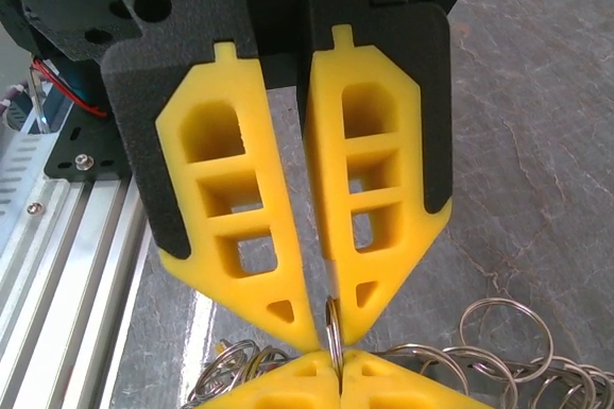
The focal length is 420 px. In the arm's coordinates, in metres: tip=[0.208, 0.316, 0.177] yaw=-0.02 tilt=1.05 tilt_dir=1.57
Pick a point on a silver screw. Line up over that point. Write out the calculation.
Silver screw: at (83, 160)
Going straight down, the gripper lands at: (345, 371)
Gap right in the picture ≈ -0.213 m
Gap up in the picture ≈ 0.197 m
Picture right, in the arm's axes = (cos(yaw), sin(yaw)) = (cos(-0.02), sin(-0.02)) = (1.000, -0.020)
Picture up, in the arm's axes = (-sin(yaw), cos(yaw)) = (0.020, 1.000)
Move = gap right × picture right + gap up × picture up = -0.213 × (1.000, -0.020) + 0.197 × (0.020, 1.000) = (-0.209, 0.201) m
Goal = tip + move = (0.208, 0.316) + (-0.209, 0.201) = (-0.001, 0.517) m
Distance to move = √((-0.209)² + 0.201²) = 0.290 m
Lined up before the move (within 0.02 m)? 0.290 ≥ 0.02, so no
